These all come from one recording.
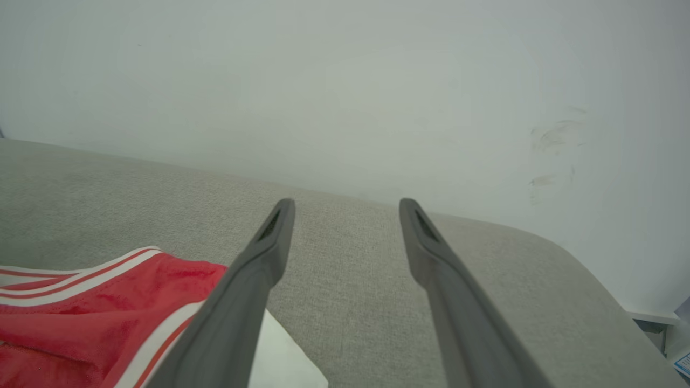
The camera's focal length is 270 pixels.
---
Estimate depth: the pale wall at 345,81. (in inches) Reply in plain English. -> Estimated at 19.7 inches.
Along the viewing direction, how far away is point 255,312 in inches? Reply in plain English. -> Approximately 2.8 inches.
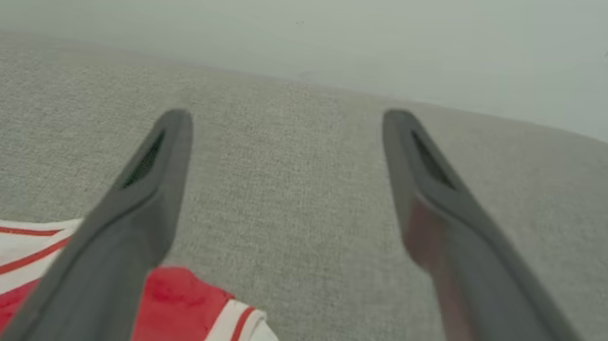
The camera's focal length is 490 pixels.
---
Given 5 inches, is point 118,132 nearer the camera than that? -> no
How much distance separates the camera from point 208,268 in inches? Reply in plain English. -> Close to 9.4 inches.
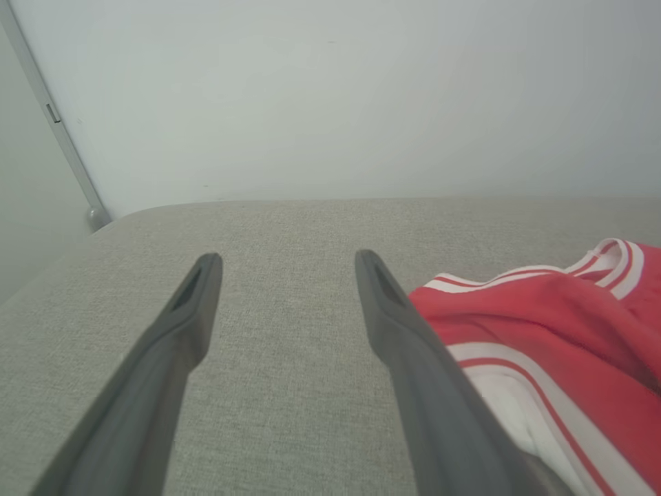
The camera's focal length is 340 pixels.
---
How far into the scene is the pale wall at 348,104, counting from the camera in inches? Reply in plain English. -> Close to 21.2 inches.
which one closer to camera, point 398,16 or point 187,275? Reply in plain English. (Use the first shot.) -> Closer: point 187,275
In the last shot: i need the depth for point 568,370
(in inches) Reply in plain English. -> It's about 5.9 inches away.
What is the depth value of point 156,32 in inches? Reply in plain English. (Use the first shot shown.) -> That's 20.0 inches.
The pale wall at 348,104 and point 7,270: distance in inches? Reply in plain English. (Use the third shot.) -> roughly 26.4 inches
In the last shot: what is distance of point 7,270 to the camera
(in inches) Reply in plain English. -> That's 21.7 inches.
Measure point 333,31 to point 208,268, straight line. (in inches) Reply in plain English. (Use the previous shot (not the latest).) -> About 15.6 inches apart.
